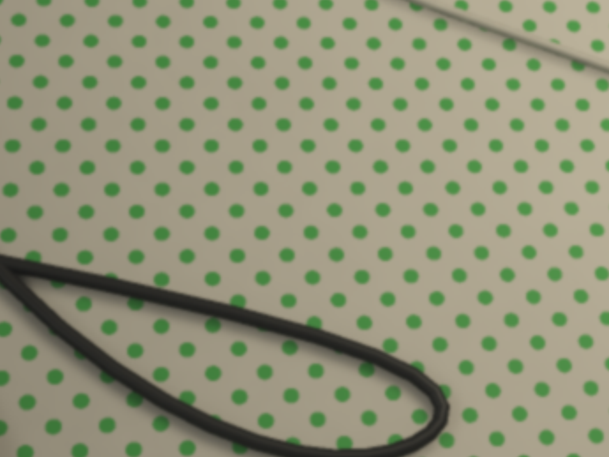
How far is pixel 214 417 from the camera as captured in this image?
0.536 meters

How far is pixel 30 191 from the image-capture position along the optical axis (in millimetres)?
578

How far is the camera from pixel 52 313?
550mm

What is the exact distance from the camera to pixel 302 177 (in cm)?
58.4

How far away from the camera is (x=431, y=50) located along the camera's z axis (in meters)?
0.612
